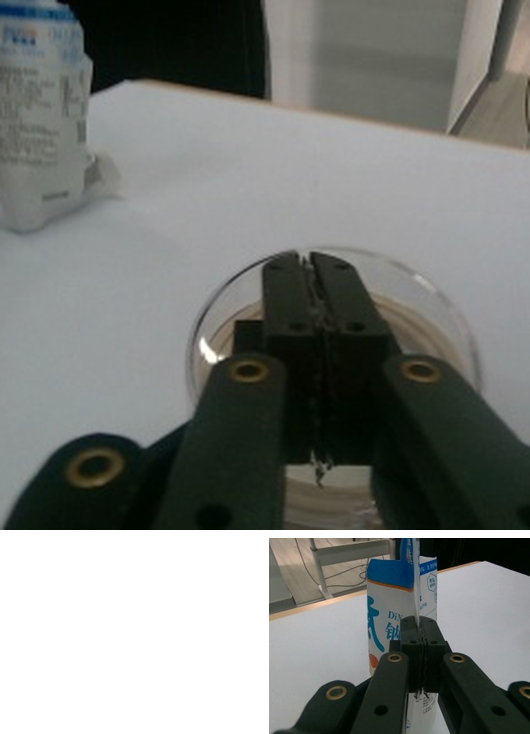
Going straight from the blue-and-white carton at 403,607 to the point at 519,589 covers 0.434 m.
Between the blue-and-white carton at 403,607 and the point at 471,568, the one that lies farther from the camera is the point at 471,568.
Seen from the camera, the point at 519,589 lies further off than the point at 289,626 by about 0.132 m.
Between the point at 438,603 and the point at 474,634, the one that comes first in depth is the point at 474,634.
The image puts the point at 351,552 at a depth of 1.615 m.
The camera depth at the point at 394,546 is 1.810 m.
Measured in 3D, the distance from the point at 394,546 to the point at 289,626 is 1.766 m.
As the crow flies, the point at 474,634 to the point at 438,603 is 0.106 m.
